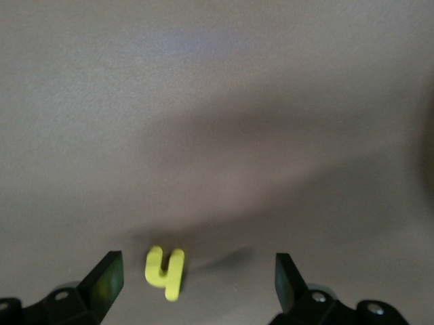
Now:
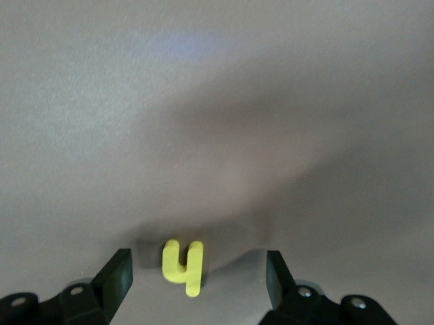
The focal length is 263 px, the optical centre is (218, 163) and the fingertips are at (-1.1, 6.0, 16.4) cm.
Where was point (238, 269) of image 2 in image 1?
[216, 274]
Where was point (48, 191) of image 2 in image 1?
[45, 194]
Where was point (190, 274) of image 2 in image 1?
[170, 279]
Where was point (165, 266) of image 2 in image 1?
[148, 271]
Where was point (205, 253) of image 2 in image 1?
[185, 260]
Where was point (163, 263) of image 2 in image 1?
[146, 267]
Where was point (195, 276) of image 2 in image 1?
[175, 281]
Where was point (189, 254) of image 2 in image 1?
[171, 260]
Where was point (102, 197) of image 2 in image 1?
[96, 202]
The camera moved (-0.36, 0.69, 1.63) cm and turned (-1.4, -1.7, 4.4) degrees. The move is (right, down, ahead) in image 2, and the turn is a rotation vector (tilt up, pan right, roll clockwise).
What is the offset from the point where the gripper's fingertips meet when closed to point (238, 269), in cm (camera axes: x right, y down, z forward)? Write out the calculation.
In image 1: (216, 274)
Lens distortion: small
With the camera's turn undone = (216, 274) rotated by (1.4, 1.7, -4.4) degrees = (232, 266)
Parallax in x = 232 - 238 = -6 px, too small to triangulate
Depth ≈ 16.2 cm
Right of the camera = (x - centre x) × depth / focal length = (238 - 218) × 16.2 / 263 = 1.2 cm
Down from the camera = (y - centre y) × depth / focal length = (269 - 163) × 16.2 / 263 = 6.5 cm
From the fingertips = (right, down, depth) - fingertips = (1.2, 6.5, 16.2) - (-1.1, 6.0, 16.4) = (2.3, 0.5, -0.2) cm
Is that point where the fingertips would close? maybe
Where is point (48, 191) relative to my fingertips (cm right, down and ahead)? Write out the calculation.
In image 1: (45, 194)
Lens distortion: small
With the camera's turn undone = (45, 194) rotated by (1.4, 1.7, -4.4) degrees = (59, 200)
Parallax in x = 59 - 48 = 11 px
Pixels from centre = 59 - 218 = -159 px
Depth = (focal length × move right - pixels from centre × move ahead) / parallax = (263 × (-0.36) - (-159) × 1.63) / 11 = (-94.68 - (-259.17)) / 11 = 164.49 / 11 = 15.0 cm
Right of the camera ≈ -9.9 cm
Down from the camera ≈ 1.6 cm
From the fingertips = (right, down, depth) - fingertips = (-9.9, 1.6, 15.0) - (-1.1, 6.0, 16.4) = (-8.8, -4.4, -1.4) cm
Is that point where the fingertips would close? no
